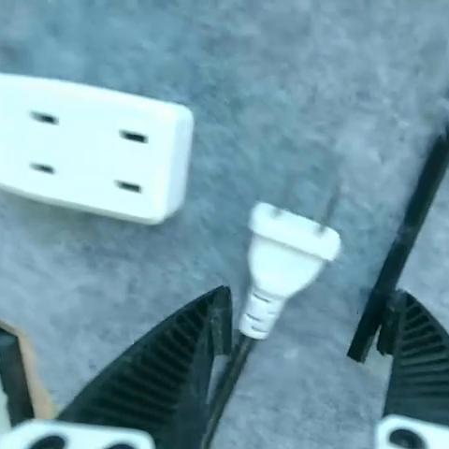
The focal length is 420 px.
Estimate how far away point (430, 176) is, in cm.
11.1
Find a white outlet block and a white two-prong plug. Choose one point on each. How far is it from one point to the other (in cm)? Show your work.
White outlet block: at (105, 152), depth ≈ 10.0 cm
White two-prong plug: at (292, 248), depth ≈ 11.3 cm
Gap across the image ≈ 5.1 cm
Depth gap = 11.3 - 10.0 = 1.3 cm
Total distance = √(gap across the image² + depth gap²) = √(5.1² + 1.3²) = 5.3 cm
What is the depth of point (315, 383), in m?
0.132
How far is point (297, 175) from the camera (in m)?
0.115
